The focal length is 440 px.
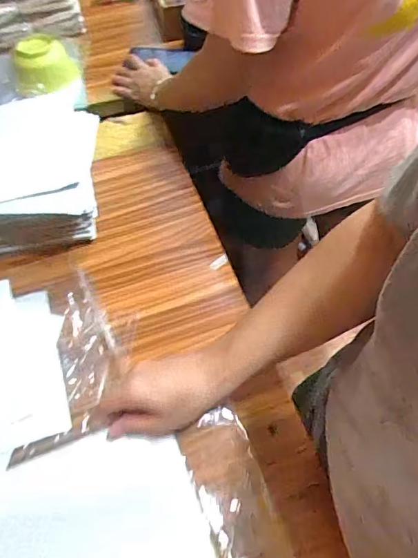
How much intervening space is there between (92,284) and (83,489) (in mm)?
263

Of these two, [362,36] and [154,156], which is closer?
[362,36]

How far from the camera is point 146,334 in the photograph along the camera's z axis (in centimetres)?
57.3

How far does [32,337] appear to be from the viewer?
0.569 m

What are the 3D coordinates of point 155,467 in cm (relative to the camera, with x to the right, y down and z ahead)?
(-5.8, 20.3, 47.8)

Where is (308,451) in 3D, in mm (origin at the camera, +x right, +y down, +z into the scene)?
(110, 191, 491)

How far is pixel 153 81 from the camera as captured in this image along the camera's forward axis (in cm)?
78.5

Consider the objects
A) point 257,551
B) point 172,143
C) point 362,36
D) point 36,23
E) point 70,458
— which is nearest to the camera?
point 257,551

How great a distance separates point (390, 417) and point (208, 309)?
1.006 ft

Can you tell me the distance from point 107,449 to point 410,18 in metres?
0.623

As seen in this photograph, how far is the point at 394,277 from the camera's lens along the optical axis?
296mm

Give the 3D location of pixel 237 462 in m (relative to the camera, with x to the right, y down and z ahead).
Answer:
(0.031, 0.200, 0.483)

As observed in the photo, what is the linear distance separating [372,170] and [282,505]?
577 millimetres

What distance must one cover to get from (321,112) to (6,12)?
0.653 m

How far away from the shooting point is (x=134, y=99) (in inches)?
32.37

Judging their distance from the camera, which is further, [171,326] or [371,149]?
[371,149]

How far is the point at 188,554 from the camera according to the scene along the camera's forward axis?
44.1 centimetres

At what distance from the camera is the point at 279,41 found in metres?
0.547

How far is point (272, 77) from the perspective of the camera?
23.58 inches

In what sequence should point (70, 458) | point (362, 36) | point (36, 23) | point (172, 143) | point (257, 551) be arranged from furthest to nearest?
point (36, 23) > point (172, 143) > point (362, 36) > point (70, 458) > point (257, 551)

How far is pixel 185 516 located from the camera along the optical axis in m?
0.457

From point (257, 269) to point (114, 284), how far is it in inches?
16.58

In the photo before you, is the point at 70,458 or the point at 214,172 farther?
the point at 214,172
